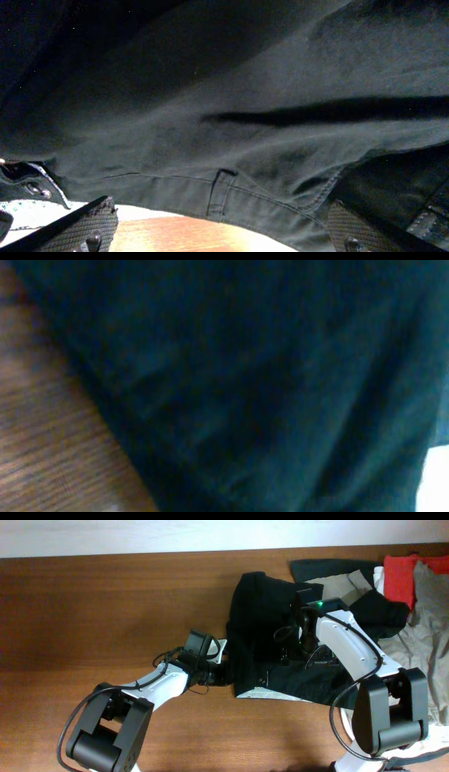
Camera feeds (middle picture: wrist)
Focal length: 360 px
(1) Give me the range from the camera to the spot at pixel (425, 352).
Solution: approx. 16 centimeters
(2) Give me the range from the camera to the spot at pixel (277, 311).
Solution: approx. 12 centimeters
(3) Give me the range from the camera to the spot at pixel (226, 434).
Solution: approx. 12 centimeters
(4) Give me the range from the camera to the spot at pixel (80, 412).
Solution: approx. 10 centimeters
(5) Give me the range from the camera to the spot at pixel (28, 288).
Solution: approx. 9 centimeters
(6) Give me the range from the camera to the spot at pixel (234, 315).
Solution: approx. 12 centimeters
